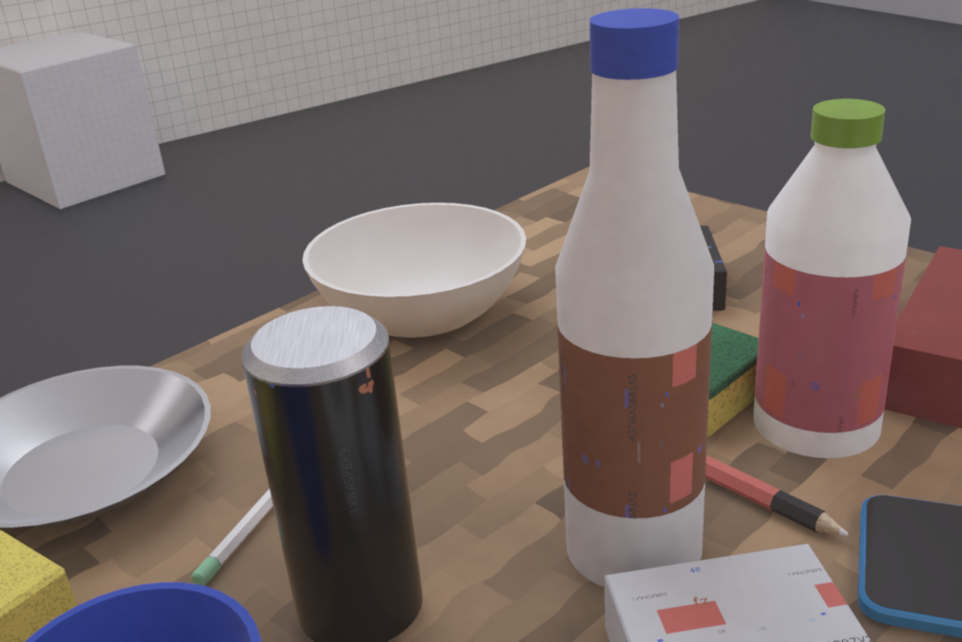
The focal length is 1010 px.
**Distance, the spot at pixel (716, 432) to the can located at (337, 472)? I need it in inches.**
9.3

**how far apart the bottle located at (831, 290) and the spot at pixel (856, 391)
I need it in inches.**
2.2

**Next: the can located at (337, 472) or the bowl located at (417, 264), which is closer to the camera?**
can

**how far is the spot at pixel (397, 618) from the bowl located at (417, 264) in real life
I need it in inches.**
13.1

